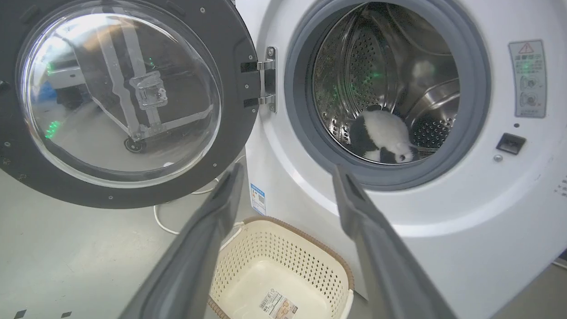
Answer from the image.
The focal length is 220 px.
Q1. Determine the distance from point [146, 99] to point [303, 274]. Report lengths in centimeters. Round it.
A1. Estimated: 53 centimeters.

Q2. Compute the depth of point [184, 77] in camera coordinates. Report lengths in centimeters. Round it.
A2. Its depth is about 34 centimeters.

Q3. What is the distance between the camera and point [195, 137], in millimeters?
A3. About 378 millimeters from the camera.

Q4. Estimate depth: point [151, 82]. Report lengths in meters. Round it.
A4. Its depth is about 0.33 meters.

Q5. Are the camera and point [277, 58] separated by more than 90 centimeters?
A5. no

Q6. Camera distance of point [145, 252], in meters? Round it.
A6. Roughly 0.67 meters from the viewpoint.

